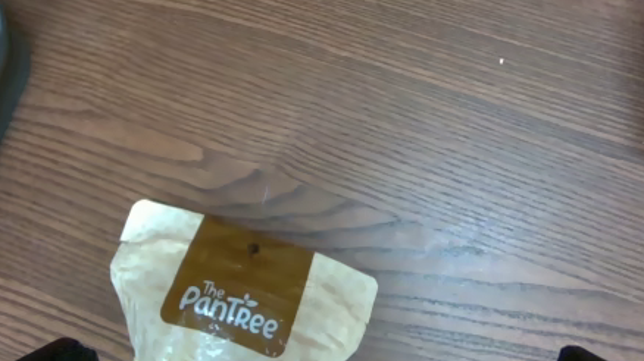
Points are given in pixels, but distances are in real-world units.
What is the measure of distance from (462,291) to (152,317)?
0.590ft

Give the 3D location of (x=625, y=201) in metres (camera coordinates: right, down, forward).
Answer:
(0.188, 0.013, 0.294)

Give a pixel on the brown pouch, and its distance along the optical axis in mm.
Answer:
(237, 316), 247 mm

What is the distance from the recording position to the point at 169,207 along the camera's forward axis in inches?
11.15

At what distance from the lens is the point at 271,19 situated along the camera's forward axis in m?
0.324

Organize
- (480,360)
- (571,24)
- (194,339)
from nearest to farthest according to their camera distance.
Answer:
(194,339)
(480,360)
(571,24)

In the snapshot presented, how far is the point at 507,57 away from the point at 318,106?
0.127 m

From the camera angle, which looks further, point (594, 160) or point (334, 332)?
point (594, 160)

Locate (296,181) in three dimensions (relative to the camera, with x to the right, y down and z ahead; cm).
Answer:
(-1.6, 0.1, 30.5)

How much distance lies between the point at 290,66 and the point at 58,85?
0.158m

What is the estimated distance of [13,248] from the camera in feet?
1.001

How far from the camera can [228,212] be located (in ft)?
0.995

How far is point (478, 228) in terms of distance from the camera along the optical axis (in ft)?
0.968

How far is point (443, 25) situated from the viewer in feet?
1.042

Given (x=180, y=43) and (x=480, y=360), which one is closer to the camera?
(x=480, y=360)

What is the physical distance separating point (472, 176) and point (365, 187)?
2.66 inches

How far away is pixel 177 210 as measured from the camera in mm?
282

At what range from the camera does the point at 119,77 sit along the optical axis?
1.055ft
